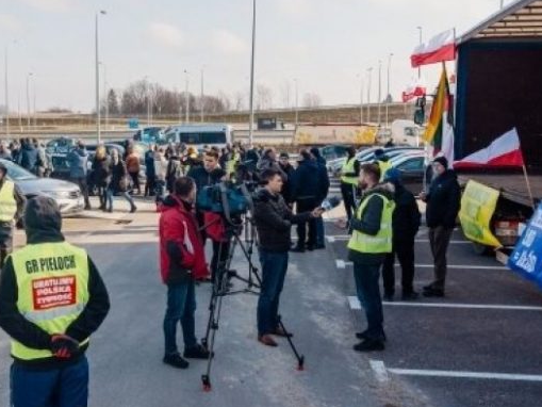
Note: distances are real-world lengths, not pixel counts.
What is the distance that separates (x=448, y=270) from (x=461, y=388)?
5161 mm

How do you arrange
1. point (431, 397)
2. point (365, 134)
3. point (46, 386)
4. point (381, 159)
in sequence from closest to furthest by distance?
point (46, 386), point (431, 397), point (381, 159), point (365, 134)

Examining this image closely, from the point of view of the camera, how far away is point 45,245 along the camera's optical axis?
3.63 meters

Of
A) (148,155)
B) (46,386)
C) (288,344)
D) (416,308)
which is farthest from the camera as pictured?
(148,155)

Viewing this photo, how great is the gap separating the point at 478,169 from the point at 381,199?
8.19m

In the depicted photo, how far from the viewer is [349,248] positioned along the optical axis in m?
7.00

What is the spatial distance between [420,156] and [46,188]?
1200 centimetres

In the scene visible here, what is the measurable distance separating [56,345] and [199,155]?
40.7ft

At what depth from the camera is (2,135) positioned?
65192mm

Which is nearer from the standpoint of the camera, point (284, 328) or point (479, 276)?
point (284, 328)

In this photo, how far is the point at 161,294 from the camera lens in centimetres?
887

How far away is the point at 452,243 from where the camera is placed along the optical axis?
1367 cm

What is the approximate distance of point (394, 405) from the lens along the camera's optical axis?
556cm

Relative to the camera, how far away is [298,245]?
12.2 meters

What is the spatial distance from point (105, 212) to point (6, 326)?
14.1 metres

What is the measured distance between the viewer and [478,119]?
13.7 metres

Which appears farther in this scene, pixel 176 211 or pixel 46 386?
pixel 176 211

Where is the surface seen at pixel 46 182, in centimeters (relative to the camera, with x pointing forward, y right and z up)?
(1556, -528, 49)

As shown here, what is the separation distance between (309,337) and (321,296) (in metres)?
1.80

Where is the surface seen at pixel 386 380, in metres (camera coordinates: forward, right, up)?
(6.11, 0.98, -1.53)

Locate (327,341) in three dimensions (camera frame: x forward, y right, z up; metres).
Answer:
(7.17, 0.57, -1.42)

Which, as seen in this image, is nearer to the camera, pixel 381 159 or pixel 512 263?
pixel 512 263

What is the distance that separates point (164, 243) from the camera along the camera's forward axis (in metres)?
5.90
